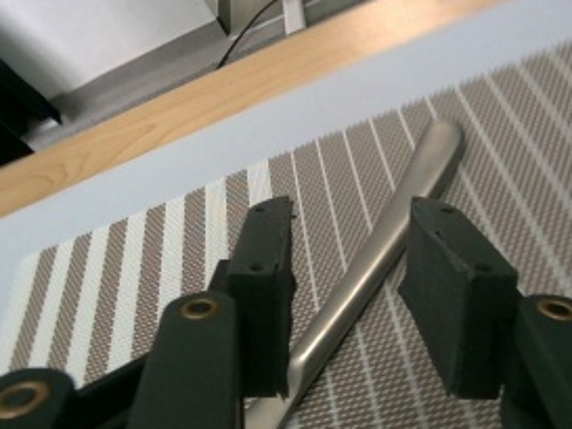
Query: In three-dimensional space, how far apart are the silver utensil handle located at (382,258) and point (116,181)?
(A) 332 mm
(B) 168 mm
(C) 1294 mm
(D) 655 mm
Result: B
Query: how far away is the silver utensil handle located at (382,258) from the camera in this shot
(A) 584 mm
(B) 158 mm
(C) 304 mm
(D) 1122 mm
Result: B
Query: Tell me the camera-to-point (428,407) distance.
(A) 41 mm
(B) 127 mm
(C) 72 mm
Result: B
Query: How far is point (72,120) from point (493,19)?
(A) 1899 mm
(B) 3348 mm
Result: A
